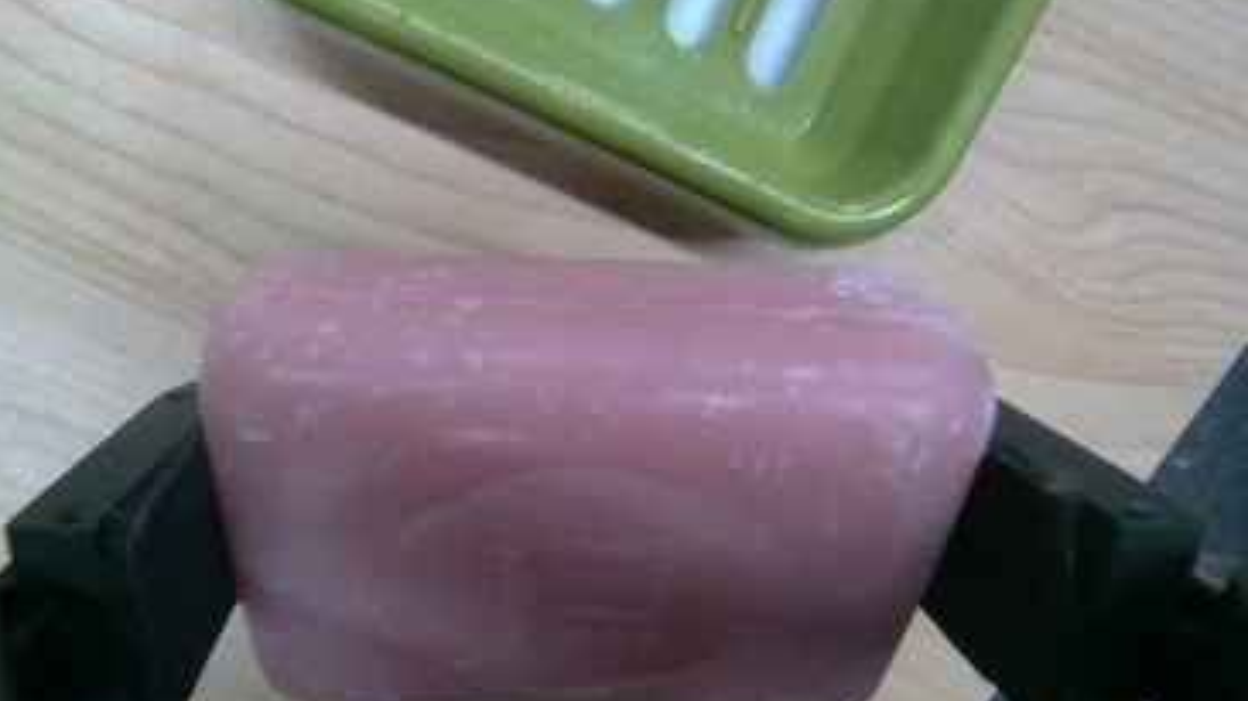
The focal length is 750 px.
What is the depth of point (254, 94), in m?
0.146
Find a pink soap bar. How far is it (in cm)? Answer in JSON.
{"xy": [596, 477], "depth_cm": 6.8}
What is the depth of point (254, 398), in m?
0.066
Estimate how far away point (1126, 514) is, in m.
0.061
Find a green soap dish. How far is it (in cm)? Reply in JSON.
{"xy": [791, 90], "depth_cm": 14.4}
